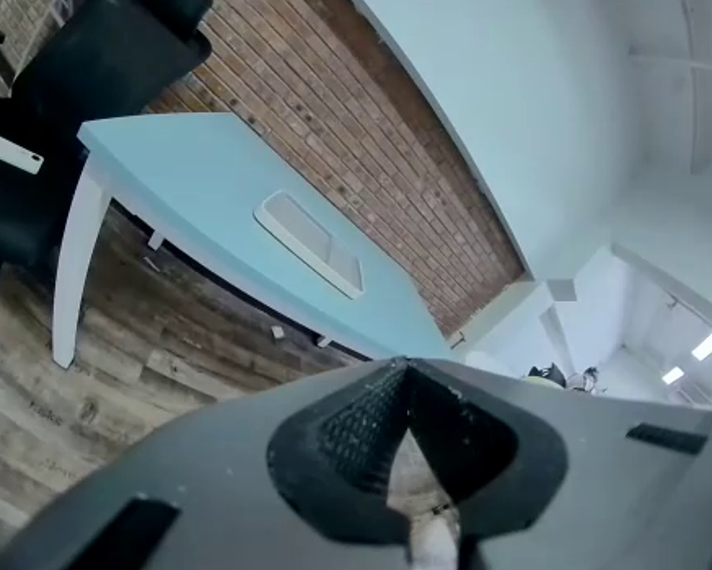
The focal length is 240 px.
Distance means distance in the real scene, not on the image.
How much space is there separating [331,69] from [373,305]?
1.014 metres

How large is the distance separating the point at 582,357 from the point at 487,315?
338.5 cm

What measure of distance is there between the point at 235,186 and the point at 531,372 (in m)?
1.952

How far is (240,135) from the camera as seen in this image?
0.791 metres

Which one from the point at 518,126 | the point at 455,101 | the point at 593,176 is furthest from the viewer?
the point at 593,176

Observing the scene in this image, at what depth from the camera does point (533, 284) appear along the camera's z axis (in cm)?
172.3

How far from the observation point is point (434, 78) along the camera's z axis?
30.95 inches

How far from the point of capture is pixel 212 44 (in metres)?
0.701

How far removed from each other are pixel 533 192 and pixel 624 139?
3.955 feet

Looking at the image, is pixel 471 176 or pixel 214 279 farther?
pixel 214 279

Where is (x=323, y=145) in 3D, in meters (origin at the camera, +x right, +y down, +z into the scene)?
(-0.175, -0.641, 1.044)

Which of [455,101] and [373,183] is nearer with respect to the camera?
[455,101]

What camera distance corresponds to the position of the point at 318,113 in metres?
0.951

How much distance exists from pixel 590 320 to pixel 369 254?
11.557ft

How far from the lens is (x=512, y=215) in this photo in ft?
4.203

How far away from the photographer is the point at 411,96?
0.938 meters

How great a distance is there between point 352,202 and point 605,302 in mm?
3669

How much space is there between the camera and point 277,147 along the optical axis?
102.0cm

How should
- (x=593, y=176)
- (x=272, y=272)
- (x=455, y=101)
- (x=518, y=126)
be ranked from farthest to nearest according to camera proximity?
(x=593, y=176), (x=518, y=126), (x=455, y=101), (x=272, y=272)

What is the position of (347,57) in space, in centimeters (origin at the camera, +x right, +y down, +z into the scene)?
(-8.6, -98.2, 80.9)

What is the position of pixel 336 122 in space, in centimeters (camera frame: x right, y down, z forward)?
(-11.8, -73.5, 98.7)

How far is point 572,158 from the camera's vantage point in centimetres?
109.2

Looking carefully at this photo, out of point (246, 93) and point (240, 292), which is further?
point (240, 292)
